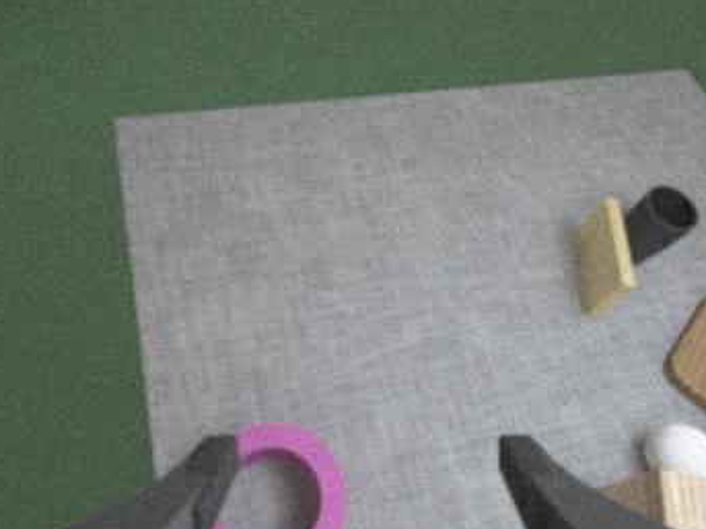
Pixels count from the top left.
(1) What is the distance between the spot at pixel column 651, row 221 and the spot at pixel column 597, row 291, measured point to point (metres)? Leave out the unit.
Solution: 0.09
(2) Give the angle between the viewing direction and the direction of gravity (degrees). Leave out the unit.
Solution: 32
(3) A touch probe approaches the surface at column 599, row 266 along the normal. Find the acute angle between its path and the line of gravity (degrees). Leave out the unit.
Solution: 90
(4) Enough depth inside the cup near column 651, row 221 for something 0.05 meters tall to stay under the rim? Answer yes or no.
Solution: Yes
